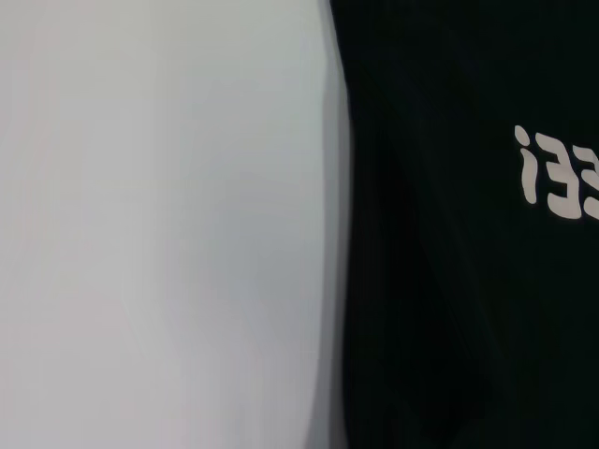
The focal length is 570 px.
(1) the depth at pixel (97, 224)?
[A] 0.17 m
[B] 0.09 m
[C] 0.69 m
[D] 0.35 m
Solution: [A] 0.17 m
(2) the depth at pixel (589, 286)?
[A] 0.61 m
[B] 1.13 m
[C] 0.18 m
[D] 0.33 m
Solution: [D] 0.33 m
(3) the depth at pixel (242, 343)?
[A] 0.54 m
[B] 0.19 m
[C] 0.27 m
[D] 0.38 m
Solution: [B] 0.19 m
